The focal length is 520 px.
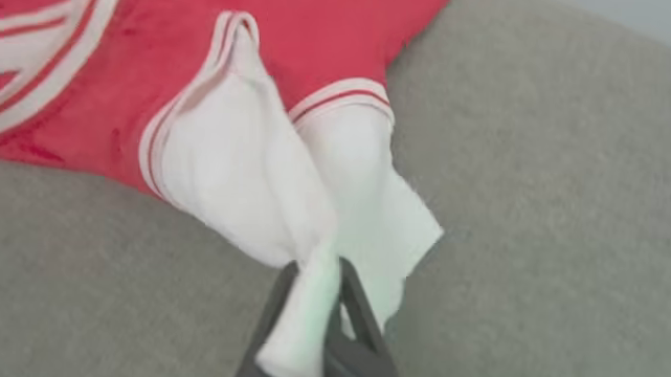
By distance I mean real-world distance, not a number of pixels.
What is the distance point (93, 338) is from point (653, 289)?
21.7 cm

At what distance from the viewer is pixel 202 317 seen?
0.635 ft

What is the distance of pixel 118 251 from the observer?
204 millimetres

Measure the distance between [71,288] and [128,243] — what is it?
2.7 cm

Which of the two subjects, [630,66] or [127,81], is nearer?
[127,81]

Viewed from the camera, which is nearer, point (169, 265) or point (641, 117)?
point (169, 265)

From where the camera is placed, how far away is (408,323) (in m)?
0.197

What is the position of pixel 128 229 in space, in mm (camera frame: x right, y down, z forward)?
(-85, 17, 209)

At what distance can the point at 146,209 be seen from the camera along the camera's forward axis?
21.3 cm

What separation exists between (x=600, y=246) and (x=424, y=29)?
0.140 meters

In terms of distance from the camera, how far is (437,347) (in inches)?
7.61

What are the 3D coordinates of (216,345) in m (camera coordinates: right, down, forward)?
(-0.044, 0.058, 0.189)

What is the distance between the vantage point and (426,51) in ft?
0.898

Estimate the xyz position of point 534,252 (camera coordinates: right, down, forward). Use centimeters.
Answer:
(8.0, 2.6, 21.5)

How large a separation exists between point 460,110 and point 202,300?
0.485 ft

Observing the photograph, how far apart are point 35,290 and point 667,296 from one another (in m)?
0.248

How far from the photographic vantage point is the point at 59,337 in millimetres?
189

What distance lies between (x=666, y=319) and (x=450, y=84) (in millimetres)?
136

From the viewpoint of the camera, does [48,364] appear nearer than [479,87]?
Yes

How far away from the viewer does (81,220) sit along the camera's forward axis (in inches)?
8.29

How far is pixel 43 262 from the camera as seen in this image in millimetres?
202
